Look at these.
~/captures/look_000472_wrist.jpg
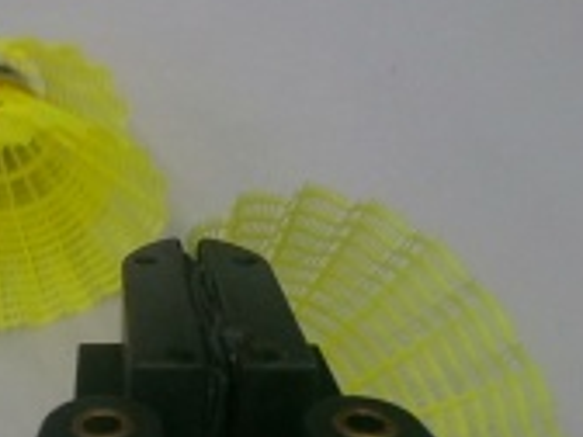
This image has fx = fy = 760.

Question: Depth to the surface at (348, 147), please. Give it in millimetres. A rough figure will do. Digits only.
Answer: 248

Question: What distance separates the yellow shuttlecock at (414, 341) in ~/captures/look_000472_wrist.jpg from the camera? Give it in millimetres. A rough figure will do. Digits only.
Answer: 210

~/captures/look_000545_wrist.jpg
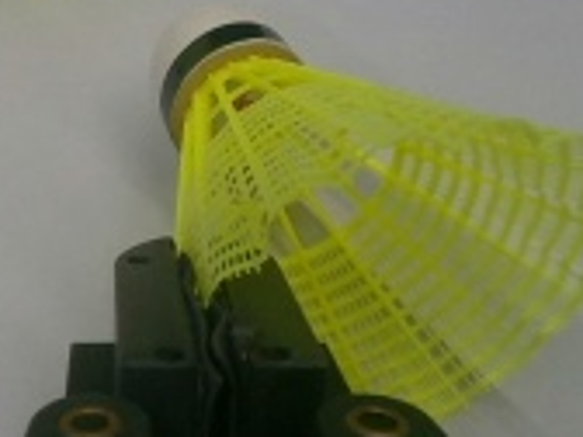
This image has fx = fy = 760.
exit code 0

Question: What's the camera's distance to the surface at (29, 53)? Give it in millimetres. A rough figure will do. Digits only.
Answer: 159

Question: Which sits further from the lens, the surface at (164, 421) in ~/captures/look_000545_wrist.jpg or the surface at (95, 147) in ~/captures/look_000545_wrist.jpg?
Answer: surface at (95, 147) in ~/captures/look_000545_wrist.jpg

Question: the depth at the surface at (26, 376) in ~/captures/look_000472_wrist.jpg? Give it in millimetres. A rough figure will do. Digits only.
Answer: 187

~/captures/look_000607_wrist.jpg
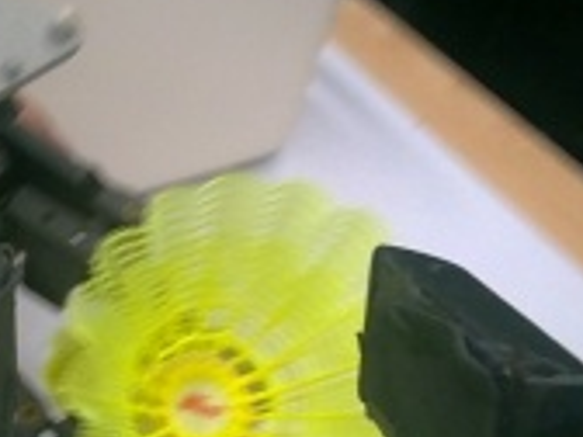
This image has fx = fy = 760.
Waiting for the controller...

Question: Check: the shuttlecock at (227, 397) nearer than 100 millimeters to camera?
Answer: nope

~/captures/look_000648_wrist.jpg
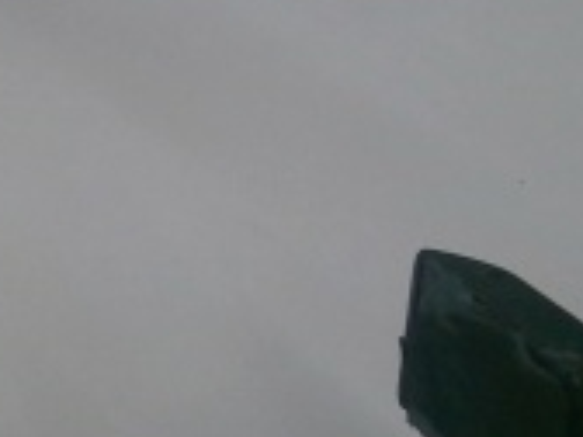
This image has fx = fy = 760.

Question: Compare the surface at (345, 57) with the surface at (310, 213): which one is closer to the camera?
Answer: surface at (310, 213)

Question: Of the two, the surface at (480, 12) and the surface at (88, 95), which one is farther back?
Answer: surface at (480, 12)

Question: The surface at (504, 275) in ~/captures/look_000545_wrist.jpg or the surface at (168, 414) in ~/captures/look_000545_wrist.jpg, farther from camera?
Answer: surface at (504, 275) in ~/captures/look_000545_wrist.jpg

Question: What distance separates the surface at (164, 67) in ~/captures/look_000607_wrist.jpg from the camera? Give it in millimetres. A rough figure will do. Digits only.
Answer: 341

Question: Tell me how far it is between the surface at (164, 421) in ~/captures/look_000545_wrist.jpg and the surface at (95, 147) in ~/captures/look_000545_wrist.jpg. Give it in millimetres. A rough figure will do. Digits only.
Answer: 86

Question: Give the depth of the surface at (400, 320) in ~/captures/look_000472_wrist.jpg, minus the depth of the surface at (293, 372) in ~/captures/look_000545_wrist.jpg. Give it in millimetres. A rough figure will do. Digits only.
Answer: 138

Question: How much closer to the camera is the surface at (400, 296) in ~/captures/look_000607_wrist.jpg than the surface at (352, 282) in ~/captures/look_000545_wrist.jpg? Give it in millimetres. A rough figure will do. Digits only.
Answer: 31

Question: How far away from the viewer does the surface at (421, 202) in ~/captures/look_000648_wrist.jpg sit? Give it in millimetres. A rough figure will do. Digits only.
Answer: 243

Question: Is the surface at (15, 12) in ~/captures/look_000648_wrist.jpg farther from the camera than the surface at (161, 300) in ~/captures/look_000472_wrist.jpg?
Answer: yep

